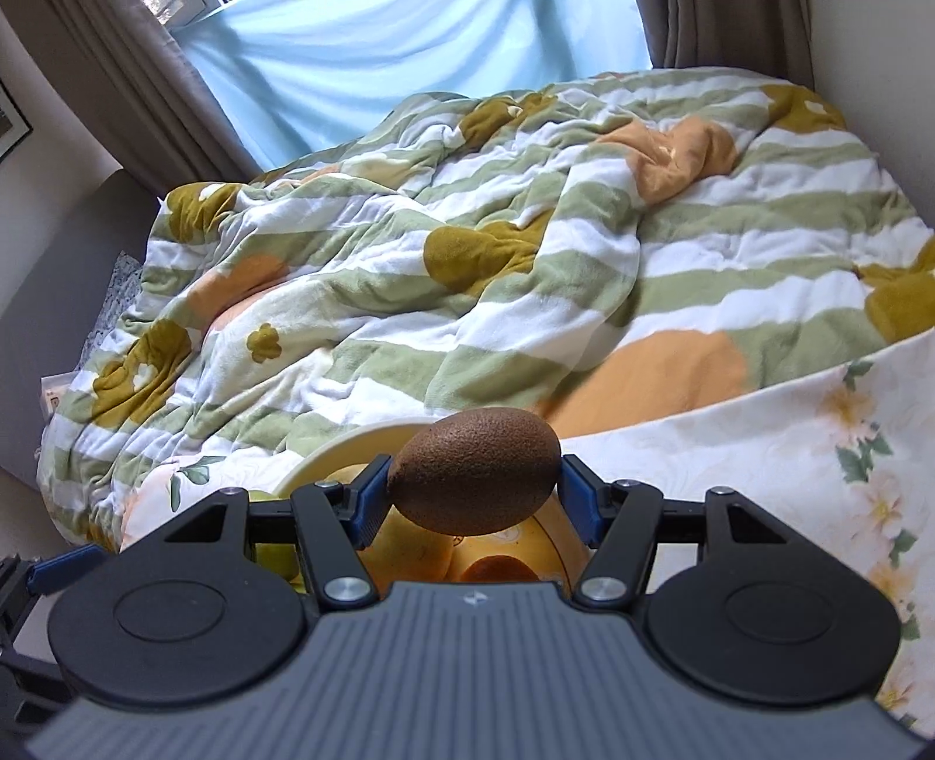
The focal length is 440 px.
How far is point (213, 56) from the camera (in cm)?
92.6
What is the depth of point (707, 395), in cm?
31.4
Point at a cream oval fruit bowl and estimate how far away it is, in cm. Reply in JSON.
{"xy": [362, 444], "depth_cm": 21.3}
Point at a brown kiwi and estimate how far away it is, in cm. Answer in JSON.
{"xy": [475, 473], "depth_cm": 11.2}
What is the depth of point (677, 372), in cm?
34.2
